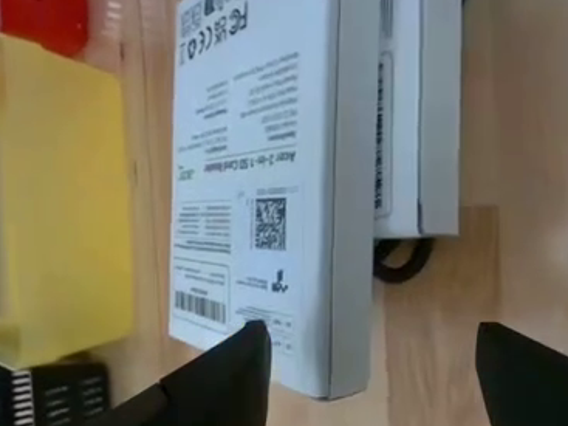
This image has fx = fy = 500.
<question>Which side would I find the yellow bin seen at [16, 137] on relative to my fingers, left or right?</question>
<answer>Confirmed: left.</answer>
<question>Robot self-check: advance 100 mm in gripper direction; still short of the yellow bin?</question>
<answer>yep</answer>
<question>Looking through the wrist camera, do I go up or down to face the yellow bin head-on?</question>
<answer>Needs to go up.</answer>
